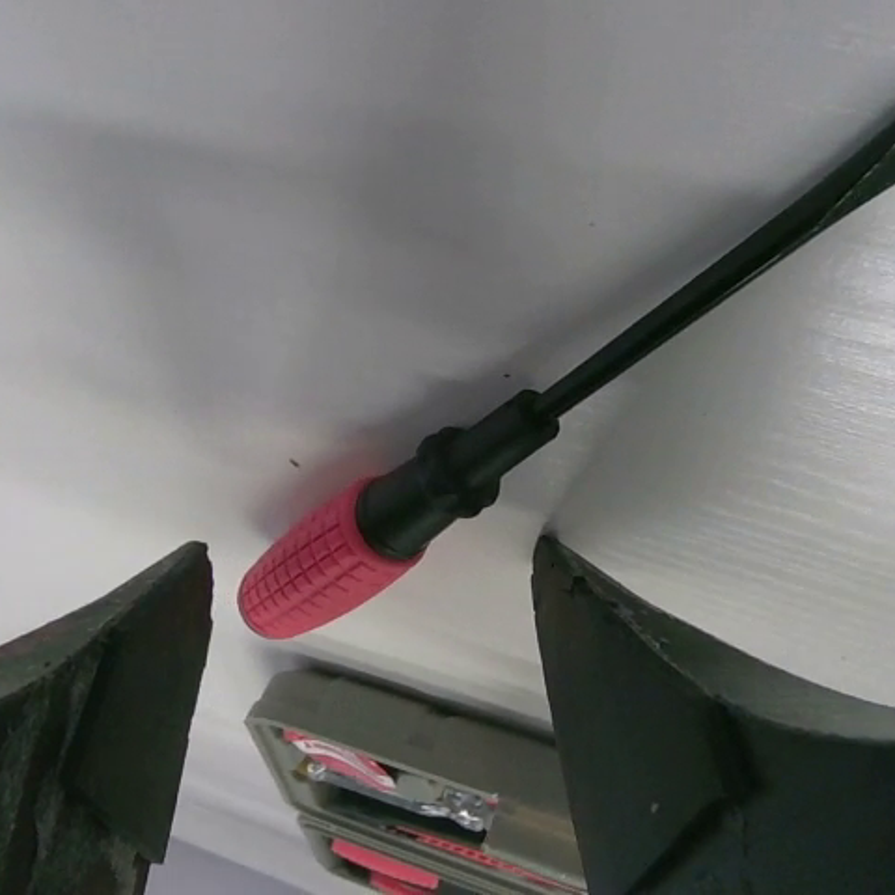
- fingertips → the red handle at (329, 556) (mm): 10
